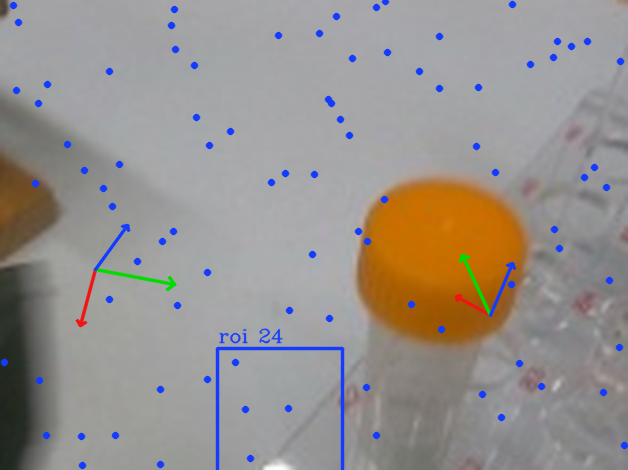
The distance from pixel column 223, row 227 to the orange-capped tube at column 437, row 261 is 18 centimeters.
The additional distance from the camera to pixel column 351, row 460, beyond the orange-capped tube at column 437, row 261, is 4 centimeters.
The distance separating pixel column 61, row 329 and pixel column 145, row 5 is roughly 19 centimeters.
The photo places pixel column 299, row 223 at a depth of 28 centimeters.
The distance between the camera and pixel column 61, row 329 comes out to 24 centimeters.
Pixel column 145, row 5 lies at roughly 37 centimeters from the camera.
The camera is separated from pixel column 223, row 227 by 27 centimeters.
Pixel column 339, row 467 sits 14 centimeters from the camera.
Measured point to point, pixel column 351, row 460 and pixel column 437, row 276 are 5 centimeters apart.
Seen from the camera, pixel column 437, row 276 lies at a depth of 10 centimeters.
